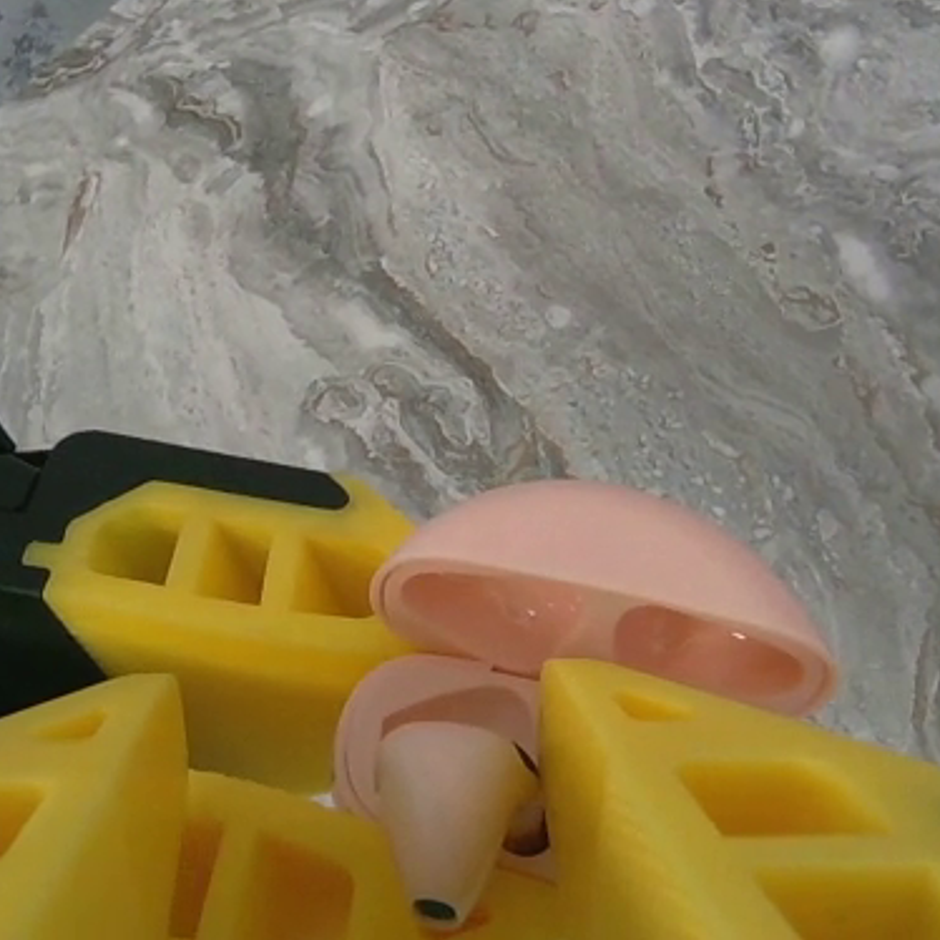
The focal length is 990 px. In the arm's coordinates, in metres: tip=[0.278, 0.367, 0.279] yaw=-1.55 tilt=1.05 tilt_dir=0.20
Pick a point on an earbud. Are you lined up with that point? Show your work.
Earbud: pixel (441, 792)
Spot straight below the gripper: (378, 724)
Gap right in the picture ≈ 0.007 m
Gap up in the picture ≈ -0.007 m
Picture right, in the arm's axes = (cos(yaw), sin(yaw)) = (cos(-1.55), sin(-1.55)) = (0.021, -1.000)
Picture up, in the arm's axes = (-sin(yaw), cos(yaw)) = (1.000, 0.021)
Move = gap right × picture right + gap up × picture up = 0.007 × (0.021, -1.000) + (-0.007) × (1.000, 0.021) = (-0.007, -0.007) m
New position = tip + move = (0.278, 0.367) + (-0.007, -0.007) = (0.271, 0.360) m
Length of the move = √((-0.007)² + (-0.007)²) = 0.010 m
Lined up (within 0.02 m)? 0.010 < 0.02, so yes
